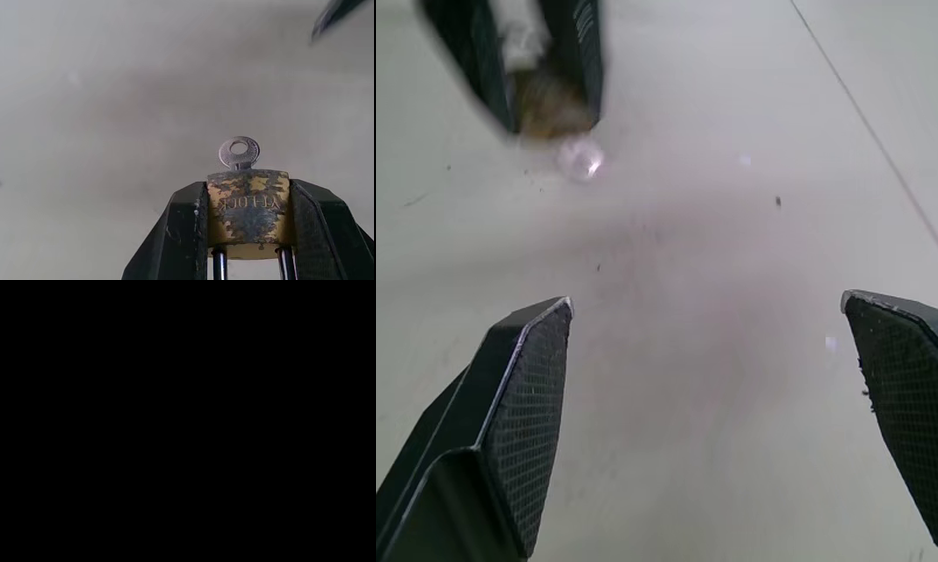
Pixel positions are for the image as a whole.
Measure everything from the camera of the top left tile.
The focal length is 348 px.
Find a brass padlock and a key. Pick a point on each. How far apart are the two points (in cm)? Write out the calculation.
Brass padlock: pixel (248, 208), depth ≈ 9.1 cm
Key: pixel (238, 152), depth ≈ 10.9 cm
Difference in the image plane ≈ 1.5 cm
Depth difference = 10.9 - 9.1 = 1.8 cm
Straight-line distance = √(difference in the image plane² + depth difference²) = √(1.5² + 1.8²) = 2.3 cm
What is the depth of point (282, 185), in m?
0.095
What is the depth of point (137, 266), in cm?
7.0
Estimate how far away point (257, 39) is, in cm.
19.2
